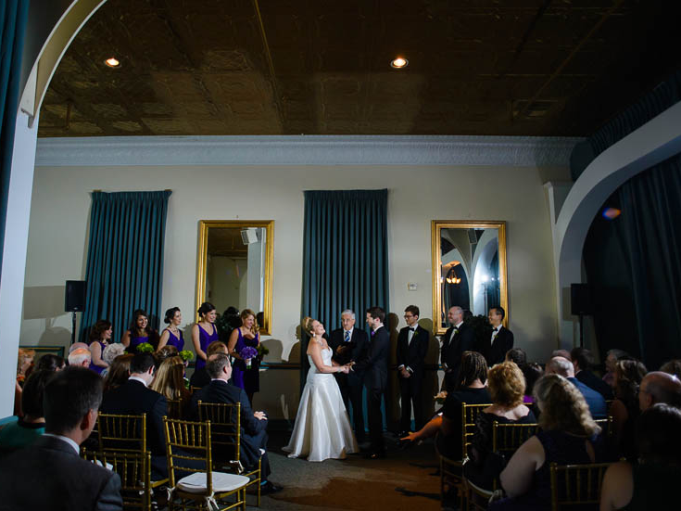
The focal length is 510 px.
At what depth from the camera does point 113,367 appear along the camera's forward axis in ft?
12.7

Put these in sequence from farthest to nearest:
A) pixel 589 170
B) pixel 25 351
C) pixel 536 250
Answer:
pixel 536 250
pixel 589 170
pixel 25 351

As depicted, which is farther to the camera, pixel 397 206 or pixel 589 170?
pixel 397 206

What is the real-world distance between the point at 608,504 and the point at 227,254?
648 centimetres

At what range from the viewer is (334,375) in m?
7.00

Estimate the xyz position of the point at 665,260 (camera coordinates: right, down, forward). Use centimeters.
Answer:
(380, 5, 605)

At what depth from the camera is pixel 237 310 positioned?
7.57 meters

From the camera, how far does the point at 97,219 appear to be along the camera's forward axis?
788cm

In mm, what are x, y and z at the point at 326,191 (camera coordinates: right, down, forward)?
(-215, -980, 7845)

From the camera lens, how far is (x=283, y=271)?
778 centimetres

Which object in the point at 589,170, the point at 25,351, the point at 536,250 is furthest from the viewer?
the point at 536,250

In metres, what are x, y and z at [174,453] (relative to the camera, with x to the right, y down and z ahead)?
(-1.19, 1.41, 3.65)

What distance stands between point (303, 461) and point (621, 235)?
521cm

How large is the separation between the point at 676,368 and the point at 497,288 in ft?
13.2

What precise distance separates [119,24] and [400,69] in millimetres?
2902

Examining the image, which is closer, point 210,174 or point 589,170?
point 589,170

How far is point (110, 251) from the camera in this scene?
7810 mm

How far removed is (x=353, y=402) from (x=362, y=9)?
4.57m

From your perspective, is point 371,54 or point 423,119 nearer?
point 371,54

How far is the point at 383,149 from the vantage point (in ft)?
25.8

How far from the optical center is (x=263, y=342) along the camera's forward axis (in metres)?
7.60

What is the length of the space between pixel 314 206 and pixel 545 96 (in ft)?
11.4

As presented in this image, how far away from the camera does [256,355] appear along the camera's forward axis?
641 centimetres
